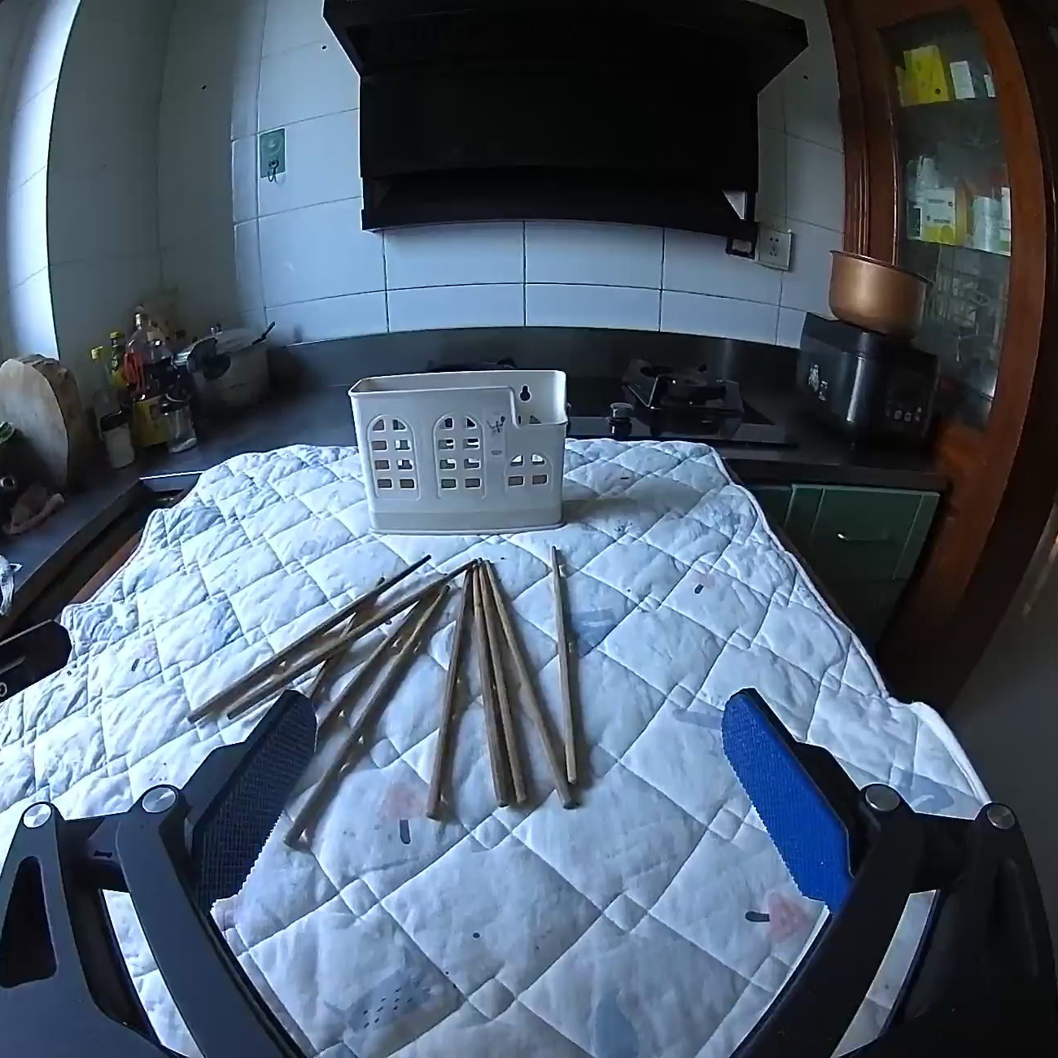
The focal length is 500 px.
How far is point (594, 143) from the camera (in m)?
0.787
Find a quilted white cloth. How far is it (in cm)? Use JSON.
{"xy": [644, 920], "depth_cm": 18.5}
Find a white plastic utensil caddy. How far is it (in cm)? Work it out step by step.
Location: (459, 449)
Endpoints: (360, 456), (564, 448)
Span in the image = sqrt((564 - 360)^2 + (456 - 448)^2) = 204 px
Physical span: about 18.8 cm
Distance from the camera = focal length * physical span / span in the image = 500 * 18.8 / 204 = 46.1 cm
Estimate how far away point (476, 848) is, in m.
0.222
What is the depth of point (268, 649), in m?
0.343
